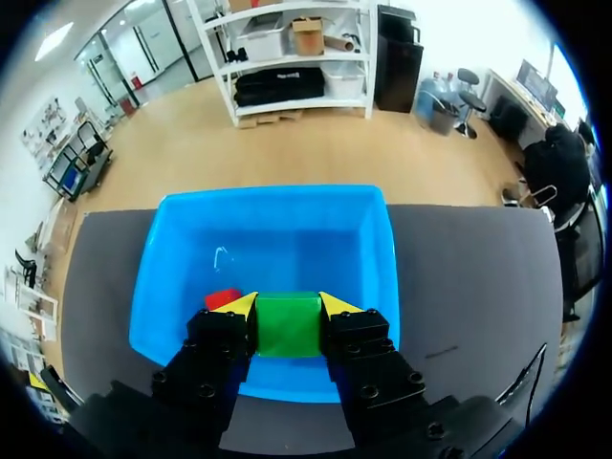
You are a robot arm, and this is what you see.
Question: Of the surface at 233,62 and the green cube @ 289,329, is the latter farther from the camera? Return JSON.
Answer: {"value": false}

Question: How do the surface at 335,169 and the surface at 181,91 compare, which is closer to the camera? Return JSON.
Answer: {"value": "surface at 335,169"}

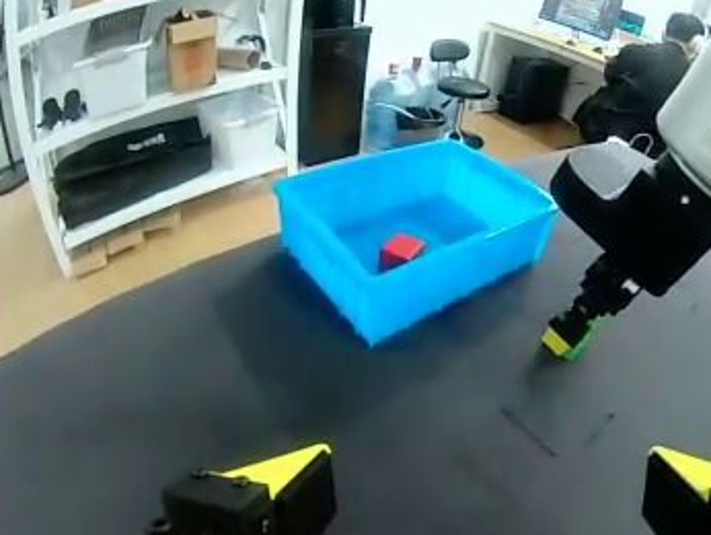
Question: Of the box @ 430,276 and the surface at 451,212, is the latter farther from the camera? Return JSON.
Answer: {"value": true}

Question: How do the surface at 379,66 and the surface at 204,398 compare, which is closer to the camera? Return JSON.
Answer: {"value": "surface at 204,398"}

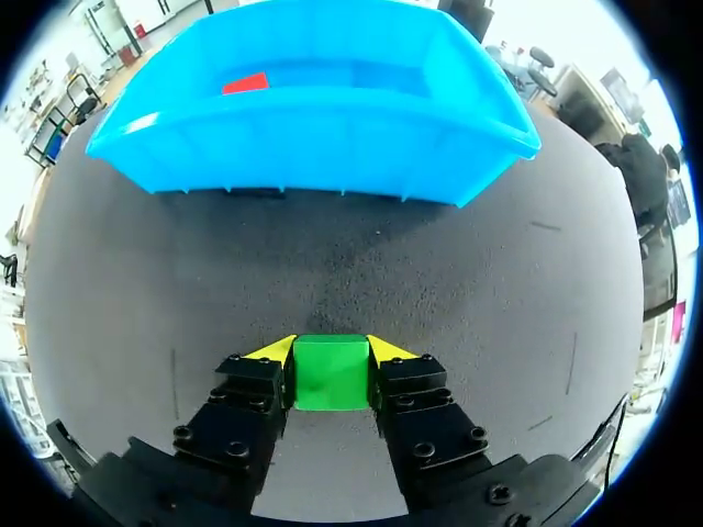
Question: Of the red cube @ 244,83 and the box @ 320,144, is the latter farther from the camera? Return JSON.
Answer: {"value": false}

Question: How do the surface at 475,213 and the green cube @ 332,374 compare, which is closer to the camera? Return JSON.
Answer: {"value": "green cube @ 332,374"}

